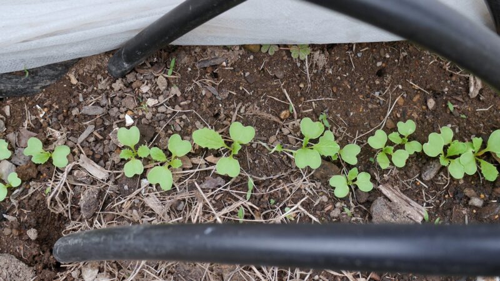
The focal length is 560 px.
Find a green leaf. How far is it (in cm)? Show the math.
Position in the image: (208, 138)
Endpoints: (192, 133), (225, 144)
Size in the image = sqrt((225 - 192)^2 + (144 - 133)^2) = 35 px
Actual size ≈ 2.8 cm
Distance = focal length * actual size / size in the image = 560 * 2.8 / 35 = 44.8 cm
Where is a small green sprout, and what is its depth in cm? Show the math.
Position in the image: (219, 143)
Endpoints: (192, 137), (240, 148)
Size in the image = sqrt((240 - 192)^2 + (148 - 137)^2) = 49 px
Actual size ≈ 4.0 cm
Distance = focal length * actual size / size in the image = 560 * 4.0 / 49 = 45.7 cm
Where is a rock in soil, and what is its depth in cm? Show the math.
Position in the image: (387, 212)
Endpoints: (370, 207), (414, 221)
Size in the image = sqrt((414 - 370)^2 + (221 - 207)^2) = 46 px
Actual size ≈ 3.7 cm
Distance = focal length * actual size / size in the image = 560 * 3.7 / 46 = 45.0 cm
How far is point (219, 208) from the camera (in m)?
0.46
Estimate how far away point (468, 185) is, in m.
0.47
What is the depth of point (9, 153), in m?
0.46
